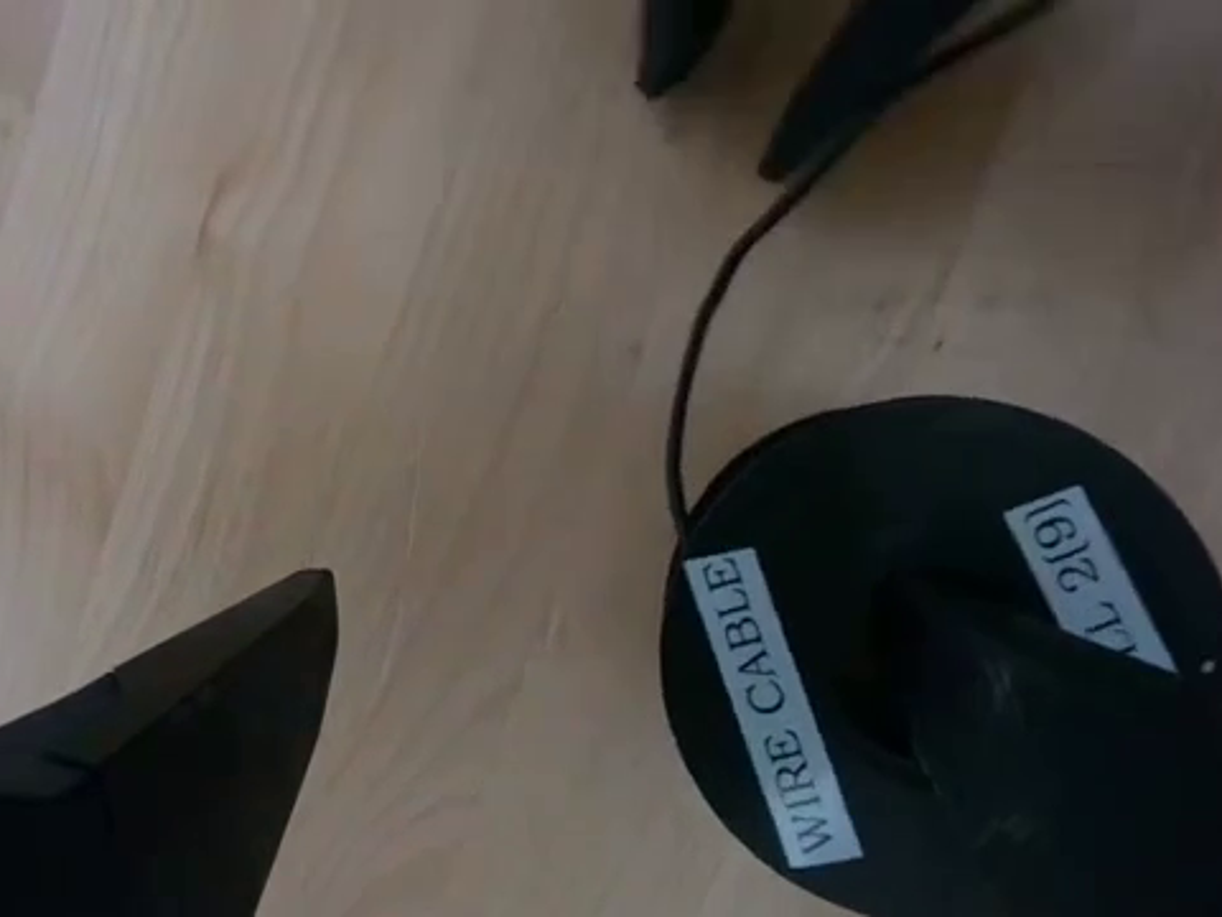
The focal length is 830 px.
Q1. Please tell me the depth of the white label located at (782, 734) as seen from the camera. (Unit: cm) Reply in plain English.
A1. From the viewpoint of this photo, the white label located at (782, 734) is 10.1 centimetres away.

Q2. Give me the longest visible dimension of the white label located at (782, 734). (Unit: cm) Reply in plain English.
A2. The longest measurement of the white label located at (782, 734) is around 4.0 centimetres.

